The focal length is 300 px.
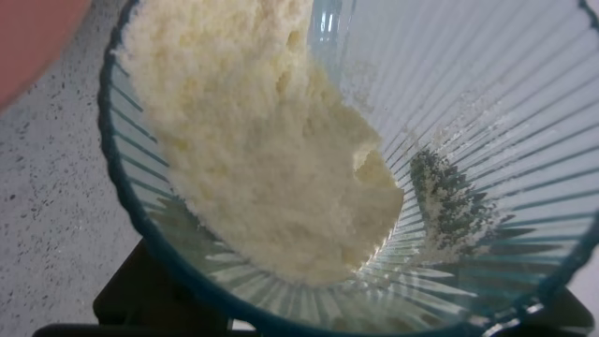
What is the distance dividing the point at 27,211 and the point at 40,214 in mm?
12

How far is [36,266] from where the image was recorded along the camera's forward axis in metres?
0.202

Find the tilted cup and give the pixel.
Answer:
(487,112)

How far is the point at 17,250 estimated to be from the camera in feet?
0.594

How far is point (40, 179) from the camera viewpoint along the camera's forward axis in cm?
18.3

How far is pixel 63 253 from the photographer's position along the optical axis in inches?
8.92

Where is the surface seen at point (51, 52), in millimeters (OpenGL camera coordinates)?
(-133, 65, -163)

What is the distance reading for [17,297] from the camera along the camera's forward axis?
0.193 meters

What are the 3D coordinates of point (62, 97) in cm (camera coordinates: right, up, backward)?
(-14.2, 4.5, -18.2)

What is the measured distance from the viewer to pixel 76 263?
0.814 ft

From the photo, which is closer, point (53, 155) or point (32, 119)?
point (32, 119)

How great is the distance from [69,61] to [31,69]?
0.100 feet

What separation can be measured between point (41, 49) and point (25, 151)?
0.185 ft

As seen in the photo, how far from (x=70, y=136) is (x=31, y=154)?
30 millimetres

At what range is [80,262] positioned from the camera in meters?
0.254

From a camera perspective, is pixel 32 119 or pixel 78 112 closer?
pixel 32 119

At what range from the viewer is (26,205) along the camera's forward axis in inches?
7.02

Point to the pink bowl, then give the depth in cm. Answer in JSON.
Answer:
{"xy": [34, 38], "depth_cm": 15.0}
